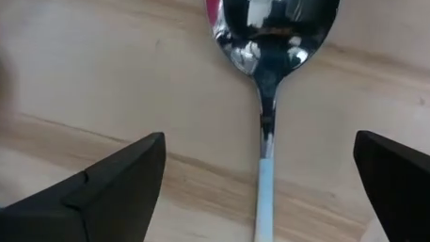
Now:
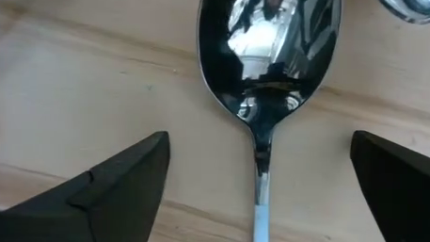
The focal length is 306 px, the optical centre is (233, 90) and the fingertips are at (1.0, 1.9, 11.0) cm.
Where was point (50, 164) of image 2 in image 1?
[68, 115]
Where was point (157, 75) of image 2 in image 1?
[165, 30]
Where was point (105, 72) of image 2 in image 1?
[116, 26]
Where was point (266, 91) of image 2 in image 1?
[270, 38]
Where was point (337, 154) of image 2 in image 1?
[342, 113]
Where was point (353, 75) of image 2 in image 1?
[360, 32]
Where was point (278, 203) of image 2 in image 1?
[283, 160]
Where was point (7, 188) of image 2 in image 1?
[29, 137]
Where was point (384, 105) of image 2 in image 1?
[391, 64]
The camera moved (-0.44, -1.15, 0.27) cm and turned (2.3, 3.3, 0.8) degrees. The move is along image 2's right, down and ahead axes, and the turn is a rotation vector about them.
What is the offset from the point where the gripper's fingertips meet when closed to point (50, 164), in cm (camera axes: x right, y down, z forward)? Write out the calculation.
Same point in image 1: (68, 115)
Lens distortion: small
Without the rotation = (68, 115) rotated by (-2.3, -3.3, -0.8) degrees = (44, 131)
Shift in y = 131 - 164 = -33 px
Pixels from centre = 131 - 90 = 41 px
Depth = (focal length · move down - pixels from centre · move ahead) / shift = (306 · (-1.15) - 41 · 0.27) / (-33) = (-351.9 - 11.07) / (-33) = -362.97 / (-33) = 11.0 cm
Right of the camera = (x - centre x) · depth / focal length = (50 - 233) · 11.0 / 306 = -6.6 cm
Down from the camera = (y - centre y) · depth / focal length = (164 - 90) · 11.0 / 306 = 2.7 cm
From the fingertips = (right, down, depth) - fingertips = (-6.6, 2.7, 11.0) - (1.0, 1.9, 11.0) = (-7.6, 0.8, 0.0) cm
Is that point where the fingertips would close? no
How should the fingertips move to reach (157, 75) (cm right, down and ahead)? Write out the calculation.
Same point in image 1: (165, 30)
Lens distortion: small
Without the rotation = (165, 30) rotated by (-2.3, -3.3, -0.8) degrees = (146, 43)
Shift in y = 43 - 75 = -32 px
Pixels from centre = 43 - 90 = -47 px
Depth = (focal length · move down - pixels from centre · move ahead) / shift = (306 · (-1.15) - (-47) · 0.27) / (-32) = (-351.9 - (-12.69)) / (-32) = -339.21 / (-32) = 10.6 cm
Right of the camera = (x - centre x) · depth / focal length = (157 - 233) · 10.6 / 306 = -2.6 cm
Down from the camera = (y - centre y) · depth / focal length = (75 - 90) · 10.6 / 306 = -0.5 cm
From the fingertips = (right, down, depth) - fingertips = (-2.6, -0.5, 10.6) - (1.0, 1.9, 11.0) = (-3.6, -2.4, -0.4) cm
Is that point where the fingertips would close? no
